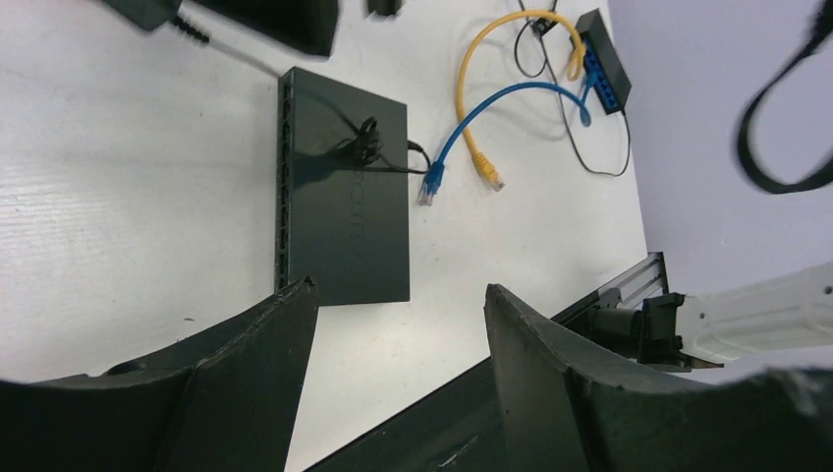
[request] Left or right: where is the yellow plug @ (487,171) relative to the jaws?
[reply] For the yellow plug @ (487,171), it's right.
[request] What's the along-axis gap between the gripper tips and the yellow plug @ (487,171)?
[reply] The yellow plug @ (487,171): 24.7 centimetres.
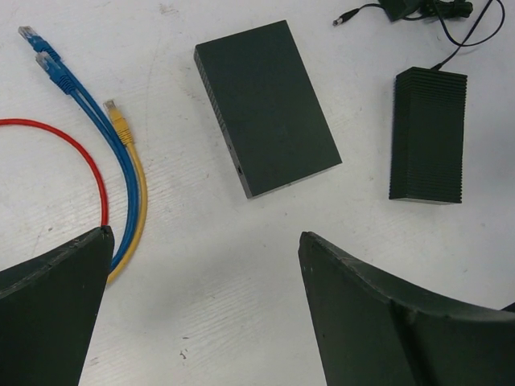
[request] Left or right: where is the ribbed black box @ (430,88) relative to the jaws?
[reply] For the ribbed black box @ (430,88), it's right.
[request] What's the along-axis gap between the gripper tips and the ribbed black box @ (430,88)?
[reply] The ribbed black box @ (430,88): 24.0 centimetres.
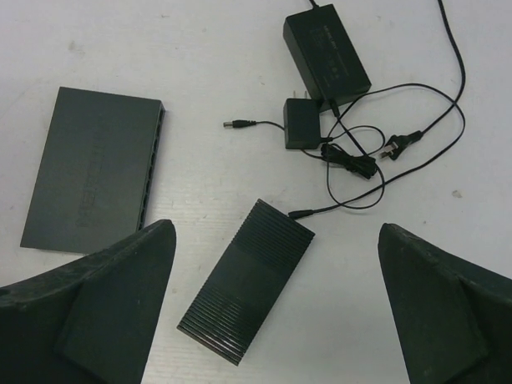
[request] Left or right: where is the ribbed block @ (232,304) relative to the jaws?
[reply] For the ribbed block @ (232,304), it's left.
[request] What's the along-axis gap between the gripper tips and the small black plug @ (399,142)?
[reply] The small black plug @ (399,142): 20.2 centimetres.
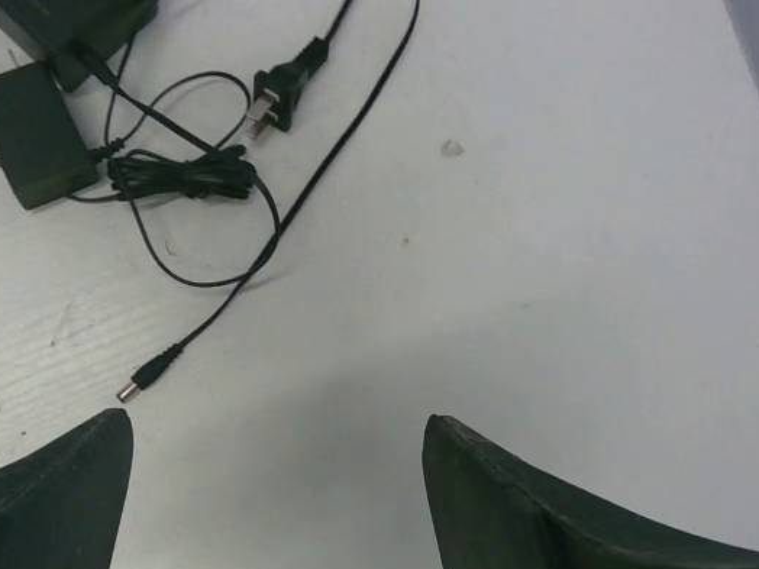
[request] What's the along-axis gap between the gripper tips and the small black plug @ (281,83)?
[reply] The small black plug @ (281,83): 18.3 centimetres.
